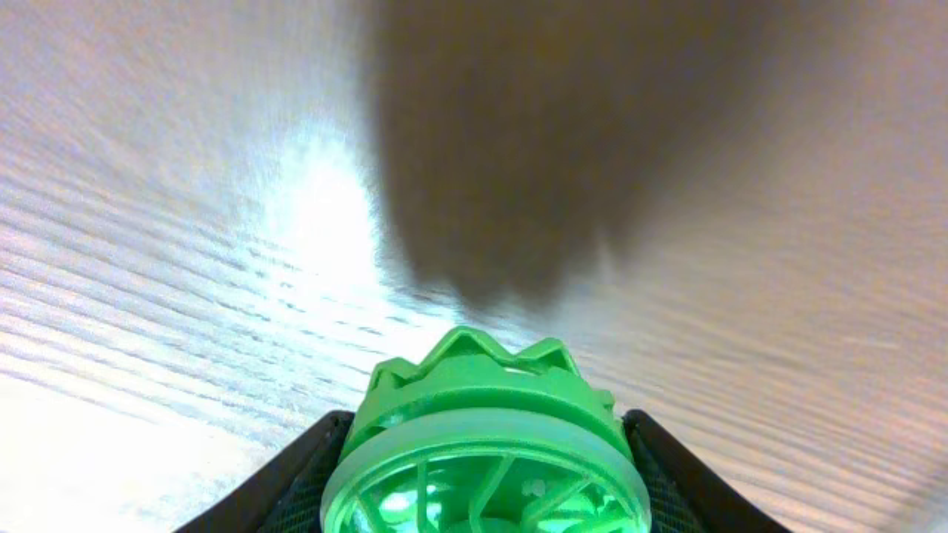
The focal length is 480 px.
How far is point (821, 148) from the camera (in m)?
0.110
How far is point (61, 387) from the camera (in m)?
0.133
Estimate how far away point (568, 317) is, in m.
0.128
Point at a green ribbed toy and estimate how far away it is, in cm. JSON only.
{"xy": [485, 452], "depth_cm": 6.3}
